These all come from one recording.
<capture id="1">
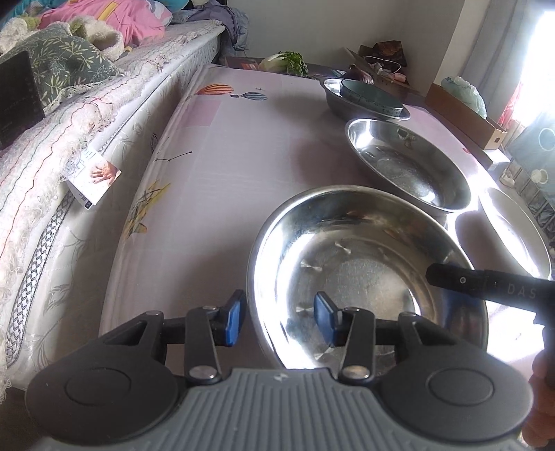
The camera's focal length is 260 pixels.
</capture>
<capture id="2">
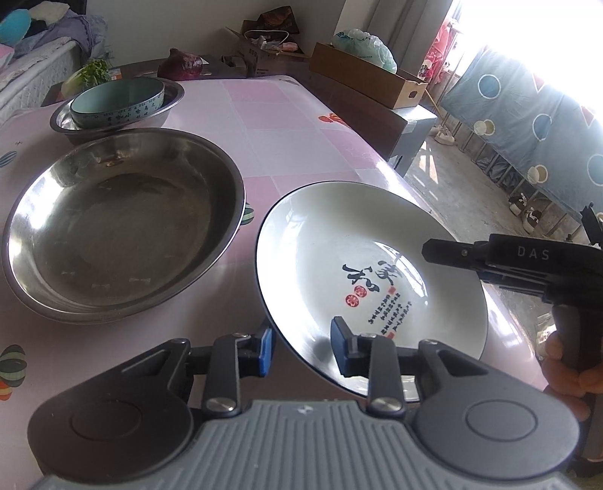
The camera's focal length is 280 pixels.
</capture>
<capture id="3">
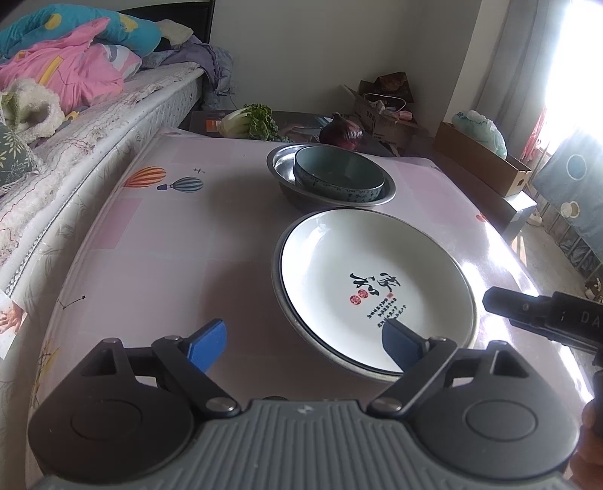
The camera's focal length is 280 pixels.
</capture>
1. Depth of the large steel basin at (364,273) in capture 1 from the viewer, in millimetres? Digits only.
189
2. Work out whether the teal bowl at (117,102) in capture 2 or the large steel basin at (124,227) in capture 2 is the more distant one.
teal bowl
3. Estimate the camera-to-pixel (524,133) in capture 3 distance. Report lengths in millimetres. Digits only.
1012
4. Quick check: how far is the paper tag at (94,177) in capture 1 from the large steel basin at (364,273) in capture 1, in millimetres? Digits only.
279
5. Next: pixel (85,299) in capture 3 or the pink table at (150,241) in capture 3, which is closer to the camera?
pixel (85,299) in capture 3
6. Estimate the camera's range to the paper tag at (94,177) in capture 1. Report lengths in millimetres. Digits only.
217
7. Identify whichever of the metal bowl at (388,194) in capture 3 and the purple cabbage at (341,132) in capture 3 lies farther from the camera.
purple cabbage
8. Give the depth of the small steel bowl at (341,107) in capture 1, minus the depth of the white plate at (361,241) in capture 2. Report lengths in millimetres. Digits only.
152
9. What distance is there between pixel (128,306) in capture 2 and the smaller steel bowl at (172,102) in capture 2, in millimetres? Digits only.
232
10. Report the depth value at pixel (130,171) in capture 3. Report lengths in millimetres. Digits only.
371
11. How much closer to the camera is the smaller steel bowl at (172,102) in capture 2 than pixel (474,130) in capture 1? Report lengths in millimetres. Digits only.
561
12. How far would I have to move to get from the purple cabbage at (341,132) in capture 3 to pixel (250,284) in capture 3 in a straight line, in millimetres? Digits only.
475
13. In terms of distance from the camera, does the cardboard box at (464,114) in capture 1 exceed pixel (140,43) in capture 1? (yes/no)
yes
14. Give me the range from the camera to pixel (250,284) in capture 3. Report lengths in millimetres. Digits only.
251
